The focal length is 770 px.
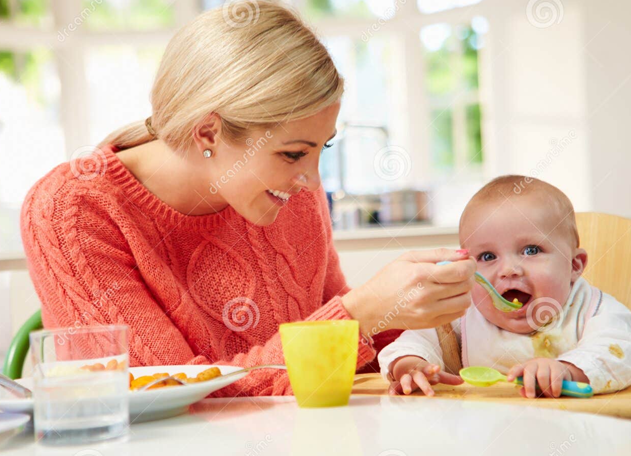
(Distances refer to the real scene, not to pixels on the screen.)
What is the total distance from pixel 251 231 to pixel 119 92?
438 cm

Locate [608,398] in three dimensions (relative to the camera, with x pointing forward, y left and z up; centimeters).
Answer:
(91, -35, -20)

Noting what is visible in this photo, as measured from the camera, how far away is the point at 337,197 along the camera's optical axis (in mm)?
3541

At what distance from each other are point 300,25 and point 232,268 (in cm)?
48

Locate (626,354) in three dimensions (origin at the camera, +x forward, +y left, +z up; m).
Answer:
(1.07, -0.43, -0.18)

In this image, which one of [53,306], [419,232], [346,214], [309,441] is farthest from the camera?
[346,214]

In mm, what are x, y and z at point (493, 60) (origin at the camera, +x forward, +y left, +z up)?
(5303, -1211, 1139)

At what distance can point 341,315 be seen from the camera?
1.15 meters

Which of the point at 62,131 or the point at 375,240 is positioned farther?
the point at 62,131

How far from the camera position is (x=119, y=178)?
4.72 feet

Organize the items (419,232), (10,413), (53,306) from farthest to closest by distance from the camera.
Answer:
(419,232)
(53,306)
(10,413)

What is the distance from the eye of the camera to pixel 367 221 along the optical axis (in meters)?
3.43

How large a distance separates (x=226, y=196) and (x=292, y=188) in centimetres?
13

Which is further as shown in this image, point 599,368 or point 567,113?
point 567,113

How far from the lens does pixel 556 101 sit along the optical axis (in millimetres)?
4913

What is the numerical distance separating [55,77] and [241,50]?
4659 millimetres

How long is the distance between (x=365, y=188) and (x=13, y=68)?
8.39ft

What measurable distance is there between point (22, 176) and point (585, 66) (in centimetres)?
373

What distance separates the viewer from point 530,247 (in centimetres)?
134

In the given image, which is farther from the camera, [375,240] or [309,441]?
[375,240]

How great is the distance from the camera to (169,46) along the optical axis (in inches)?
55.7

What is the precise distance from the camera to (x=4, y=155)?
5.20 meters

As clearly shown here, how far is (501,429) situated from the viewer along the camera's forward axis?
0.75 m
